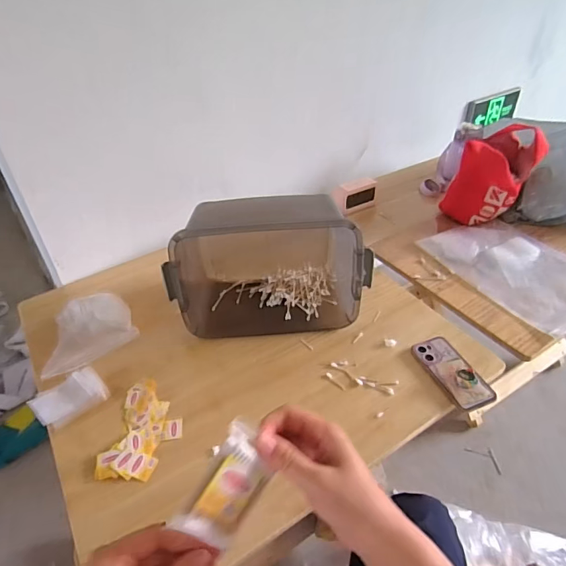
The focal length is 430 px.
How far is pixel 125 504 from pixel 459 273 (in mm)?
882

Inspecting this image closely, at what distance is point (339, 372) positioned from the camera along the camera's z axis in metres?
0.833

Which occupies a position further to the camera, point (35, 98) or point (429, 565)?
point (35, 98)

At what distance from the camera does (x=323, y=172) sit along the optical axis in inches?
58.43

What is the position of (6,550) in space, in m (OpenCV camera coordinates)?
(-0.721, 0.699, 1.127)

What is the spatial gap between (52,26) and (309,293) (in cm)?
77.3

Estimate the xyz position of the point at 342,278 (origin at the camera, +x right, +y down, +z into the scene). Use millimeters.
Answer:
(139, -10, 1002)

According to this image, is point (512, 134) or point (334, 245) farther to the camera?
point (512, 134)

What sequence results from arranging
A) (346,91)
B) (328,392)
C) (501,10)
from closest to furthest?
(328,392) < (346,91) < (501,10)

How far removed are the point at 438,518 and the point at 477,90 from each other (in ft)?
5.641

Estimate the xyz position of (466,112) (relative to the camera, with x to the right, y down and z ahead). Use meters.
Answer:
(0.764, -0.712, 1.796)

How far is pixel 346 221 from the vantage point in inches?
31.38

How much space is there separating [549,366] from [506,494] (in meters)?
0.518

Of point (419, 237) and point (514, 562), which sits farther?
point (419, 237)

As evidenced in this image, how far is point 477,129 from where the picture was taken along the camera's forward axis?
1372mm

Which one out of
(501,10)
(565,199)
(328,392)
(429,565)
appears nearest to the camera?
(429,565)

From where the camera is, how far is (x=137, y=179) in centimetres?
113.3

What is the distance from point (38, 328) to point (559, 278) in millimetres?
1230

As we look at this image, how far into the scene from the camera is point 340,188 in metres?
1.291

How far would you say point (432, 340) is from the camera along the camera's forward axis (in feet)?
2.906

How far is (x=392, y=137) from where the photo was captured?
1.593 m

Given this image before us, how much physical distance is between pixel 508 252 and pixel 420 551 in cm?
98.0

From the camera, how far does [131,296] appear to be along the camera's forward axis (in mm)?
1083
